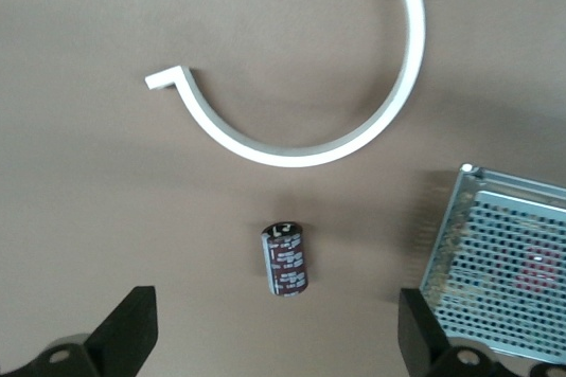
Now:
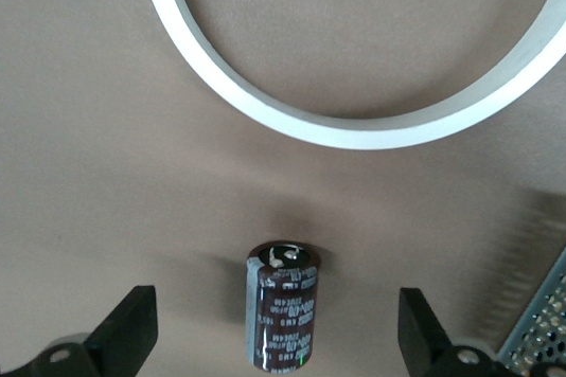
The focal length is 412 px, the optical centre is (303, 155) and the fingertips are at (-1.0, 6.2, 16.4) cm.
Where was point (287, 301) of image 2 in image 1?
[285, 254]
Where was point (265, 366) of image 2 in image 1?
[279, 293]
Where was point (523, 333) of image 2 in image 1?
[434, 257]
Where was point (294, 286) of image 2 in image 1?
[287, 245]
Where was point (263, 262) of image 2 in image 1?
[269, 234]
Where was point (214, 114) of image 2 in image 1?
[229, 157]
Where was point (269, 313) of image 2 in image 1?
[277, 262]
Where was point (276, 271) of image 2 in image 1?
[276, 238]
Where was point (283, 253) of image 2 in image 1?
[281, 229]
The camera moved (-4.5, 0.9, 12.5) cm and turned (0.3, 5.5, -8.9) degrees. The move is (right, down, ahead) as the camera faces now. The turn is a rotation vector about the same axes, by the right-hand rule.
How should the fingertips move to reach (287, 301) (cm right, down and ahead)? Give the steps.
Match in image 1: (285, 254)
Lens distortion: small
Without the rotation = (285, 254) rotated by (-0.3, -5.5, 8.9) degrees = (230, 250)
Parallax in x = 230 - 287 = -57 px
Pixels from centre = 230 - 303 = -73 px
Depth = (focal length * move right - pixels from centre * move ahead) / parallax = (412 * (-4.5) - (-73) * 12.5) / (-57) = (-1854 - (-912.5)) / (-57) = -941.5 / (-57) = 16.5 cm
Right of the camera = (x - centre x) * depth / focal length = (287 - 303) * 16.5 / 412 = -0.6 cm
Down from the camera = (y - centre y) * depth / focal length = (301 - 155) * 16.5 / 412 = 5.8 cm
From the fingertips = (right, down, depth) - fingertips = (-0.6, 5.8, 16.5) - (-1.0, 6.2, 16.4) = (0.4, -0.4, 0.1) cm
Is that point where the fingertips would close? yes
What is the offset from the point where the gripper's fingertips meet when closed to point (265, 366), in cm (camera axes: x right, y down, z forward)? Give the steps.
Match in image 1: (279, 293)
Lens distortion: small
Without the rotation = (279, 293) rotated by (-0.3, -5.5, 8.9) degrees = (217, 289)
Parallax in y = 289 - 366 = -77 px
Pixels from centre = 289 - 155 = 134 px
Depth = (focal length * move down - pixels from centre * move ahead) / parallax = (412 * 0.9 - 134 * 12.5) / (-77) = (370.8 - 1675) / (-77) = -1304.2 / (-77) = 16.9 cm
Right of the camera = (x - centre x) * depth / focal length = (265 - 303) * 16.9 / 412 = -1.6 cm
Down from the camera = (y - centre y) * depth / focal length = (366 - 155) * 16.9 / 412 = 8.7 cm
From the fingertips = (right, down, depth) - fingertips = (-1.6, 8.7, 16.9) - (-1.0, 6.2, 16.4) = (-0.6, 2.5, 0.5) cm
Is that point where the fingertips would close? no
